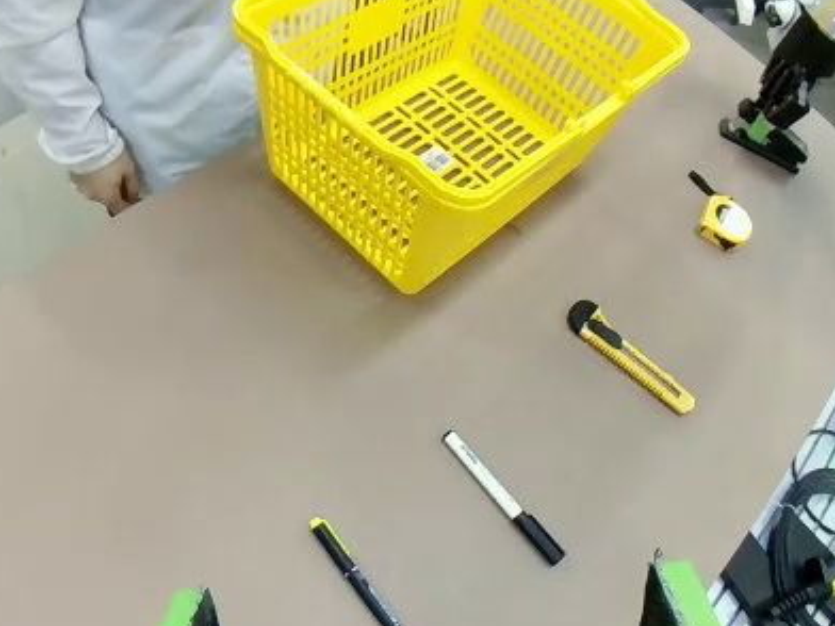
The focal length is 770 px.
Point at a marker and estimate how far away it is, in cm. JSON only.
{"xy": [516, 514], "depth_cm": 59.4}
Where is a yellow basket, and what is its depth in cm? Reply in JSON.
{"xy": [441, 71], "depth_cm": 80.8}
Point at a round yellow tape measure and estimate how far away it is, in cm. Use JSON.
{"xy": [725, 222], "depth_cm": 76.6}
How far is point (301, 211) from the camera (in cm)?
69.8
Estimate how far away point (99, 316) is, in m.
0.616
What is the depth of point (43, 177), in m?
1.745
